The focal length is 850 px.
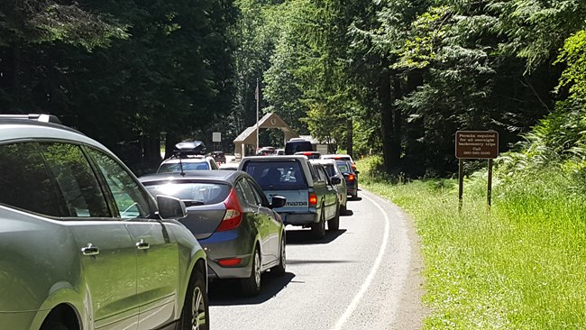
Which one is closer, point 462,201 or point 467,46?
point 462,201

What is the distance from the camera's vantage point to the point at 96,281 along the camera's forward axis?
487 cm

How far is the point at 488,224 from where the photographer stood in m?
17.2

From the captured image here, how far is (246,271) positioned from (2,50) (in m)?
24.6

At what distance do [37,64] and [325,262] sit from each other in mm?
24036

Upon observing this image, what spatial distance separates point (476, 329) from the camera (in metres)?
8.65

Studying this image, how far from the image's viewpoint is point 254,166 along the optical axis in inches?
733

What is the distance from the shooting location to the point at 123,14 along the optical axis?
3653 centimetres

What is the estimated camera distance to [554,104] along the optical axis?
110 feet

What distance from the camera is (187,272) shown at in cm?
695

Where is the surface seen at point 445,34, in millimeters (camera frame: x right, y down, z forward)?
(5370, -4578, 30047)

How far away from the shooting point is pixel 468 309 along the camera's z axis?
978cm

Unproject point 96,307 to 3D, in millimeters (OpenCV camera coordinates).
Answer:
(-1122, 817, 4891)

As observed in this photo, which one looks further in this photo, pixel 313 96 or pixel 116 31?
pixel 313 96

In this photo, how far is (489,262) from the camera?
12898 millimetres

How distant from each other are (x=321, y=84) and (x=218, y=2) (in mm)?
10460

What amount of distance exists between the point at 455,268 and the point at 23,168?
9547 mm

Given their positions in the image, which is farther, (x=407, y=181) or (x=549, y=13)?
(x=407, y=181)

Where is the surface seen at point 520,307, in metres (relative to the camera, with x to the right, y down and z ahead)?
(2.48, 1.55, 9.30)

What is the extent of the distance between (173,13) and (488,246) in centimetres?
3309

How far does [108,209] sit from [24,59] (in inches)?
1227

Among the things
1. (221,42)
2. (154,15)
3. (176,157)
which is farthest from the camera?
(221,42)

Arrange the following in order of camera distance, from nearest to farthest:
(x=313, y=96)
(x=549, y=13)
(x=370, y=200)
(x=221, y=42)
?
(x=549, y=13)
(x=370, y=200)
(x=221, y=42)
(x=313, y=96)
